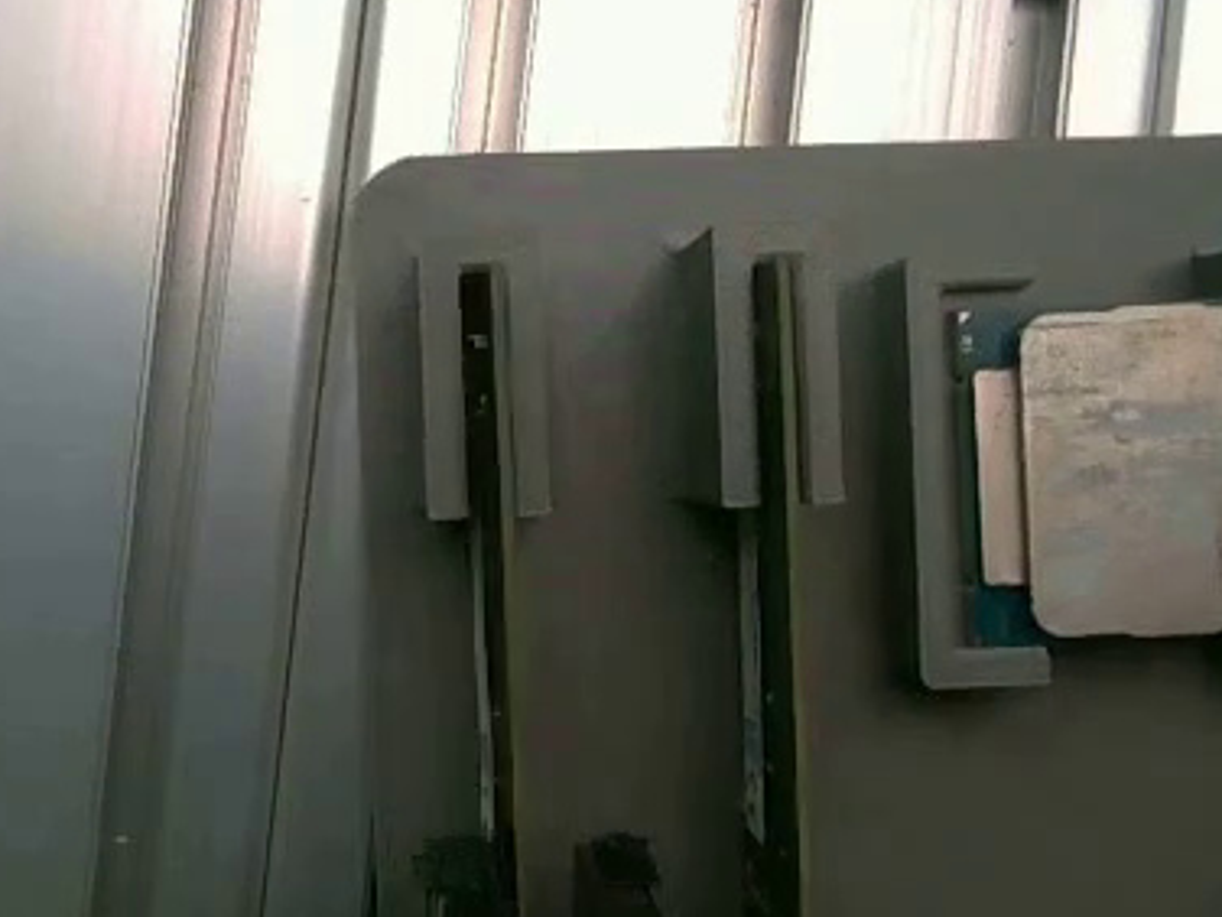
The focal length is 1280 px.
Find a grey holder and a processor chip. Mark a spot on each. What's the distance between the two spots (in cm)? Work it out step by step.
Grey holder: at (609, 284), depth ≈ 17.9 cm
Processor chip: at (1155, 460), depth ≈ 16.7 cm
Difference in the image plane ≈ 7.5 cm
Depth difference = 17.9 - 16.7 = 1.2 cm
Straight-line distance = √(difference in the image plane² + depth difference²) = √(7.5² + 1.2²) = 7.6 cm
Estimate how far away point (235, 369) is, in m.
0.186
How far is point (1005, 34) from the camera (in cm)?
19.1
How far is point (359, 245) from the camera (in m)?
0.181
